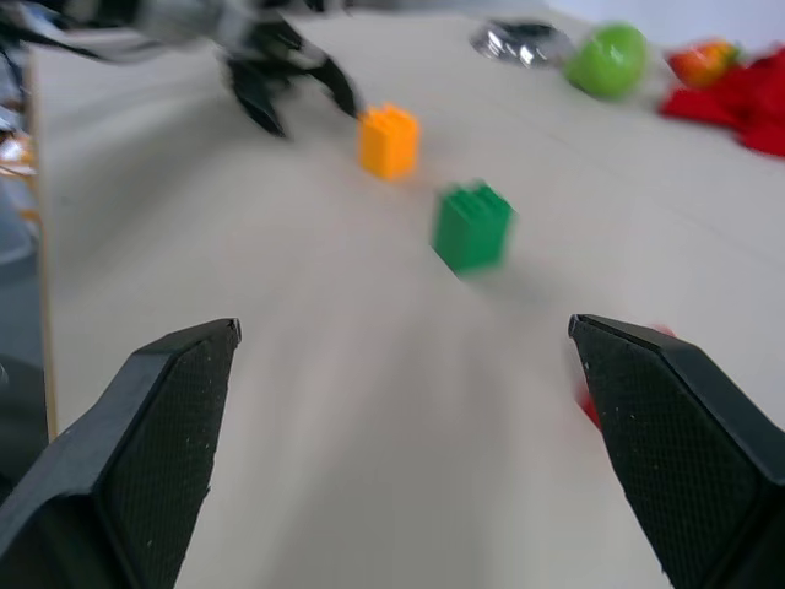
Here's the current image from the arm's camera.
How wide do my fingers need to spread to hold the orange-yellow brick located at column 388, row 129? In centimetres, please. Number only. 4.2
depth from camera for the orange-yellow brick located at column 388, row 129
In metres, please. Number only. 0.337
